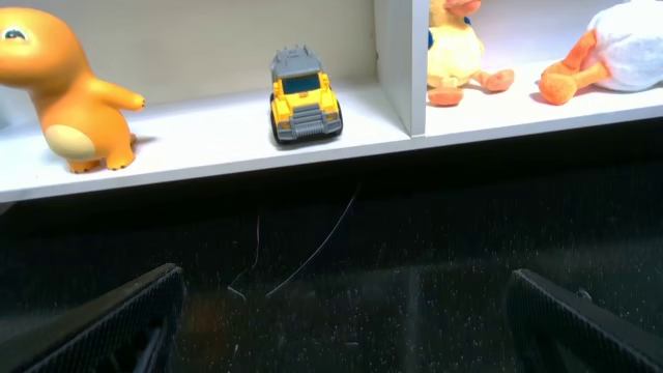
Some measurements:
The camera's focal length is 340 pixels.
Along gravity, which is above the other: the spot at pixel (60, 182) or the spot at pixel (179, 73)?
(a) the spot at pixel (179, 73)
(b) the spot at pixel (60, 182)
(a) the spot at pixel (179, 73)
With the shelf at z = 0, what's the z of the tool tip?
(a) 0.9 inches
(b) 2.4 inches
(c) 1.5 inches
(b) 2.4 inches
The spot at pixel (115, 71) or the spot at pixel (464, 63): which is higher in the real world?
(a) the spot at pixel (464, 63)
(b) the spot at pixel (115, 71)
(b) the spot at pixel (115, 71)
